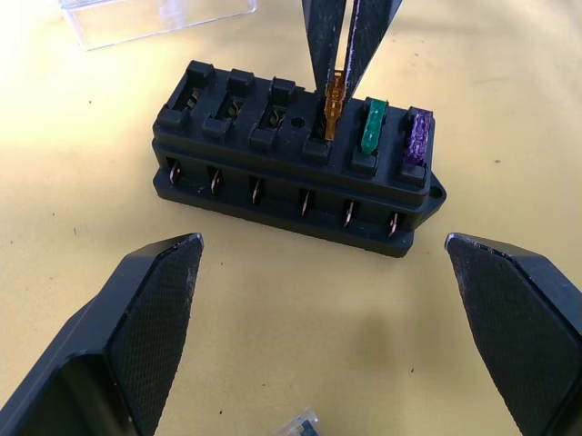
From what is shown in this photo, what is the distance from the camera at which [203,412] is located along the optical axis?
3.86 inches

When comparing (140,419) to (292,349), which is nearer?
(140,419)

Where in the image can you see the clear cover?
(155, 17)

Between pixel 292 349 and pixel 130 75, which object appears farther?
pixel 130 75

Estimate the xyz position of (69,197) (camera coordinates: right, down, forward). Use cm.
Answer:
(-8.0, -0.5, 12.9)

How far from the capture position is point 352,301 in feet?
0.379

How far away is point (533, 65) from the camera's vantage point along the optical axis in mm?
175

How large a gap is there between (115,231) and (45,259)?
0.075 feet

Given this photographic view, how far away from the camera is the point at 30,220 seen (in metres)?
0.124

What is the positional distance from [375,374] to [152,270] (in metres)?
0.071

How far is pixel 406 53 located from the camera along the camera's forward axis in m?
0.176

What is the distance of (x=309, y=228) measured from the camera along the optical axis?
122mm

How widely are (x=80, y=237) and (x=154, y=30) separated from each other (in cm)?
11.2

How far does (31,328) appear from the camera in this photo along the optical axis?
10.6 cm

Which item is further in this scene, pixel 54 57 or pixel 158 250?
pixel 54 57

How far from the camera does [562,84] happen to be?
169mm

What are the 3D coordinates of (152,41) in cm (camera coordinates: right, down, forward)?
(-6.7, -8.3, 17.3)
